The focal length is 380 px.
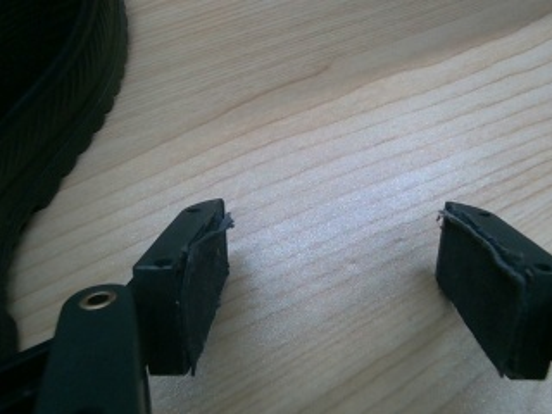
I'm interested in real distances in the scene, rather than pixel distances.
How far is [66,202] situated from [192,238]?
0.088 metres

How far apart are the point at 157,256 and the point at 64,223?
83 mm

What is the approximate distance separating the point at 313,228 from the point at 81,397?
0.115 meters

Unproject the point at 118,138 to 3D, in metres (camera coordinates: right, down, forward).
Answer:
(-0.070, -0.030, 0.170)

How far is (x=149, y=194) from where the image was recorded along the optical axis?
0.516ft

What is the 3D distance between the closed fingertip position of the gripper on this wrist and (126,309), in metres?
0.064

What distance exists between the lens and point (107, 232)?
0.484 ft

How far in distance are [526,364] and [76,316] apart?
8.6cm

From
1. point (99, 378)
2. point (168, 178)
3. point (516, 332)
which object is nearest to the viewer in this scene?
point (99, 378)

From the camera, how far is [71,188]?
0.149 meters

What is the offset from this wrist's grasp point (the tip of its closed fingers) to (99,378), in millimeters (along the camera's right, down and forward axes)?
(-40, 16, -61)

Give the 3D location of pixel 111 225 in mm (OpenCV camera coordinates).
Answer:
(-64, 7, 149)

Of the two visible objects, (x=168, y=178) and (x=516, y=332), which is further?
(x=168, y=178)

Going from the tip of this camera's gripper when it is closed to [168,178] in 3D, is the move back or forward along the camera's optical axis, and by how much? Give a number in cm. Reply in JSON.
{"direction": "forward", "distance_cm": 4.9}

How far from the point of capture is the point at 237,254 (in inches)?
5.77

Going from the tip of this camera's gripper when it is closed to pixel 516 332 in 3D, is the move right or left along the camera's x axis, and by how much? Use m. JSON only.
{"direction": "right", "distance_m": 0.033}

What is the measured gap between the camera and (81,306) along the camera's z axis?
66mm

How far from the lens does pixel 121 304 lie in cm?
6.7

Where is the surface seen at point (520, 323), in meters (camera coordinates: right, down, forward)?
(0.049, 0.023, 0.072)

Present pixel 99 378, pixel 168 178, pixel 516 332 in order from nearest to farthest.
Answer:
pixel 99 378
pixel 516 332
pixel 168 178

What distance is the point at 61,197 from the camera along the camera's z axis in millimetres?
144

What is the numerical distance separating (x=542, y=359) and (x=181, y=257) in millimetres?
75

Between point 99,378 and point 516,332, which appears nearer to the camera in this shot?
point 99,378

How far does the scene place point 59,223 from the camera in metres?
0.136

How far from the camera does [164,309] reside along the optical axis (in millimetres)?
71

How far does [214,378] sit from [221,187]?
76 millimetres
